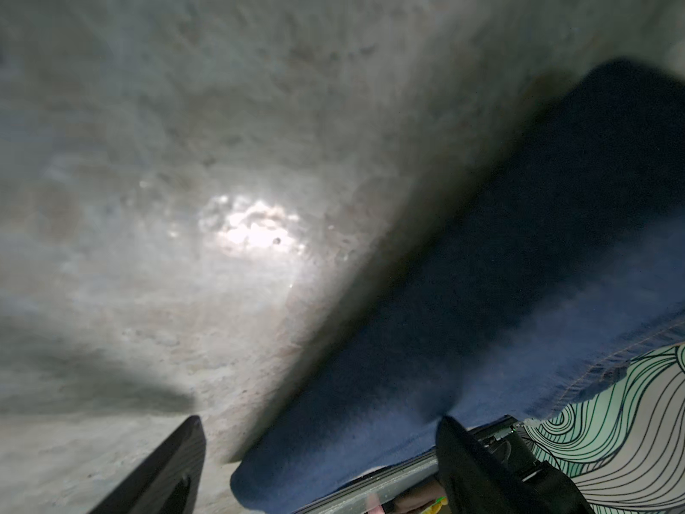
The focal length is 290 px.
closer: pixel (456, 202) or pixel (579, 19): pixel (579, 19)
depth at pixel (477, 158) (mm): 73
depth of pixel (524, 268) (mm): 70
distance from pixel (389, 398) to pixel (528, 299) (mm): 47
pixel (389, 398) or pixel (546, 243) farther away: pixel (389, 398)
distance from camera to pixel (528, 299) (mm): 71
